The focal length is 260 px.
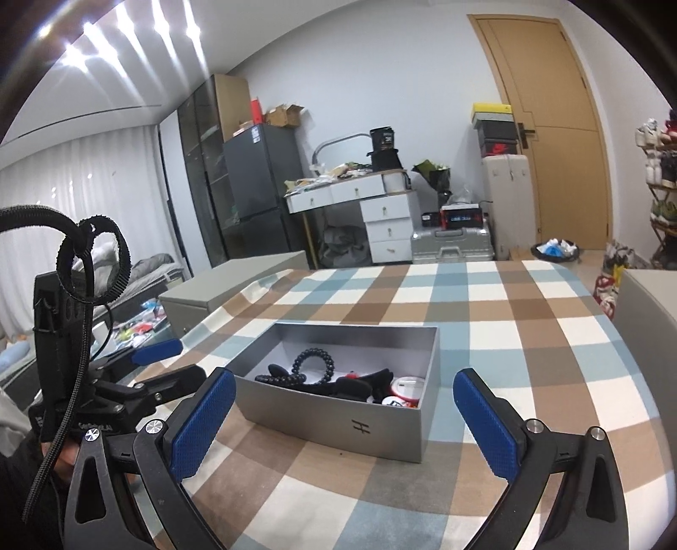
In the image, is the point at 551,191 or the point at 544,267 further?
the point at 551,191

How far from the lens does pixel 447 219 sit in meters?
1.342

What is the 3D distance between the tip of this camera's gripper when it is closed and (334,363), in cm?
14.3

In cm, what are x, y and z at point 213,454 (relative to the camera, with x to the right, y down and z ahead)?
(-12.7, 15.4, 19.2)

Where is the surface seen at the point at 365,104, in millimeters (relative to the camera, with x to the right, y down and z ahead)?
(163, -1618, 1790)

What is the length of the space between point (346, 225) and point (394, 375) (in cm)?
213.6

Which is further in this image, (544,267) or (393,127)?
(393,127)

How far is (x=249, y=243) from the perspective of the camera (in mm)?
2296

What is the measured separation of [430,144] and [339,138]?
0.785 meters

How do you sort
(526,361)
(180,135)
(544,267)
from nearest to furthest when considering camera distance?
(526,361) < (544,267) < (180,135)

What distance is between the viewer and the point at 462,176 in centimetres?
173.9

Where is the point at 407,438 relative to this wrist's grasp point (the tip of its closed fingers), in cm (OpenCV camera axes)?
(4.0, 5.9, 2.1)

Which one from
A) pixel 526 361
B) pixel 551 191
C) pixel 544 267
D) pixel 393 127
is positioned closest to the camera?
pixel 526 361

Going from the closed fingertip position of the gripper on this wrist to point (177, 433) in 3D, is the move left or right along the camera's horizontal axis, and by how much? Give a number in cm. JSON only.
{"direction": "left", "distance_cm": 5.3}

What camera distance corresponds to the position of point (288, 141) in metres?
2.072

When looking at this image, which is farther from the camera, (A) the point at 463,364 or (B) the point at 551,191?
(B) the point at 551,191

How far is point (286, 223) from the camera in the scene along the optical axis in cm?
206.9

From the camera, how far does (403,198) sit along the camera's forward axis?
5.282ft

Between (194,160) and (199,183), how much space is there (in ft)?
0.928

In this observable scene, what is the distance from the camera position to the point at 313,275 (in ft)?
2.226

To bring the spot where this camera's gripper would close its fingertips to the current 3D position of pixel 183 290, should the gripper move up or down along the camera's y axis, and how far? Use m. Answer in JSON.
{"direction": "up", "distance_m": 0.050}

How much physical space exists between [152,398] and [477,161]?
2.188 m

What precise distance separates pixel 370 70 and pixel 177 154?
92.28 inches

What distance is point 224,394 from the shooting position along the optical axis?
0.309 feet

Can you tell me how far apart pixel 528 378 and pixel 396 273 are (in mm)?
390

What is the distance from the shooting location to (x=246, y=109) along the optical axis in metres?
2.088

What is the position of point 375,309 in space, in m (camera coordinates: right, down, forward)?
(0.048, 0.025, 0.421)
